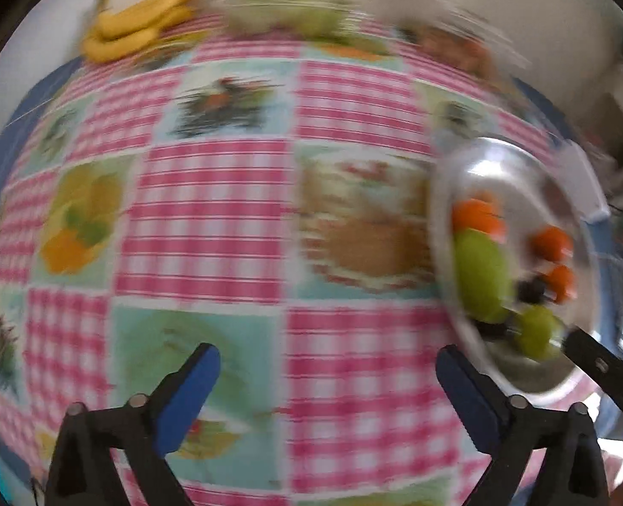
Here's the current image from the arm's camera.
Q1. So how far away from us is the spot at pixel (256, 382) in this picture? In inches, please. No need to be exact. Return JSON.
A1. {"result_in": 5}

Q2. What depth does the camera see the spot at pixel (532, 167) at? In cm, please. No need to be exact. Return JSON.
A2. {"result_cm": 19}

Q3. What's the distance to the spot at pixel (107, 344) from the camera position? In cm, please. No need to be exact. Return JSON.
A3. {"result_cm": 13}

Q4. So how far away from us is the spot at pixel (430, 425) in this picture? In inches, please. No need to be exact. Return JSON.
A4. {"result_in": 5}

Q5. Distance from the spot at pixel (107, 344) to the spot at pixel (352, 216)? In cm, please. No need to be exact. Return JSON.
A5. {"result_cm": 19}

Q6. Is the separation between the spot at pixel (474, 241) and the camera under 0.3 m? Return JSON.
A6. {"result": true}

